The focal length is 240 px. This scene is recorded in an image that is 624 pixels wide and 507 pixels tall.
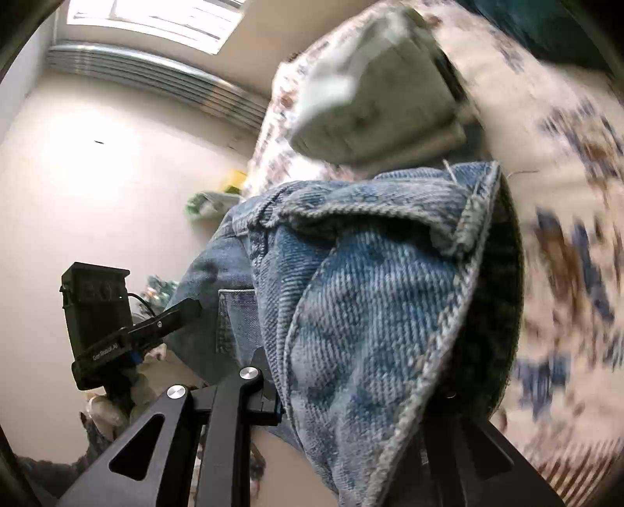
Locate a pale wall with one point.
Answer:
(97, 175)

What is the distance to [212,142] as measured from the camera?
6.055 feet

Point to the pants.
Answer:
[371,312]

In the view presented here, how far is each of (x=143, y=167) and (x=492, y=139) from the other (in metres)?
2.091

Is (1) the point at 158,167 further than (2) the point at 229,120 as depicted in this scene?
No

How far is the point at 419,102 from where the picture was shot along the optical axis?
0.727ft

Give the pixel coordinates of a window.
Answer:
(155, 19)

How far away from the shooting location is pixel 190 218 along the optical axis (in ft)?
5.729

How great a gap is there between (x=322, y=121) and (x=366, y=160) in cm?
11.3

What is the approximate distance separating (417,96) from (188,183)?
1968 millimetres

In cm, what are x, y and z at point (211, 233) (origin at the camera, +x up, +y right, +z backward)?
(25.6, -84.8, -187.7)

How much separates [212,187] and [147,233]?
2.269 ft

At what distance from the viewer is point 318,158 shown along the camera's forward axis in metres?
0.358

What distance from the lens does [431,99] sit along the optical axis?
0.213 metres

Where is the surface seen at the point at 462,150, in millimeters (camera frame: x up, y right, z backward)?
(170, 224, -282)

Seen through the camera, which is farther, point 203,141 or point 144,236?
point 203,141

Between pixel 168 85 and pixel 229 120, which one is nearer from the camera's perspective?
pixel 168 85

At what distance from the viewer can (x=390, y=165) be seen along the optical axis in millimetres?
361

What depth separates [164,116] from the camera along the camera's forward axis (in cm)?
150.1

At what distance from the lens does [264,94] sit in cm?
165.5
